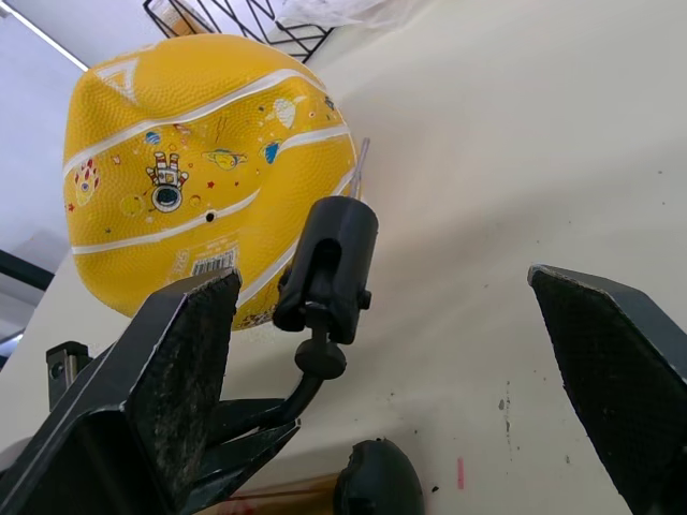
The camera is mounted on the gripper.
In the real scene, the surface at [368, 210] and the surface at [179, 85] are separated by 6.1 in, point to point.
Between the surface at [597, 407] and the surface at [243, 52], the distance is 8.1 in.
The surface at [447, 453] and the surface at [478, 337] sit about 2.0 in from each other.
The estimated depth of the surface at [179, 85] from the camera is 8.4 in.
The surface at [478, 337] appears at a camera distance of 7.4 in.
From the viewpoint of this photo, the surface at [243, 52] is 8.1 in away.
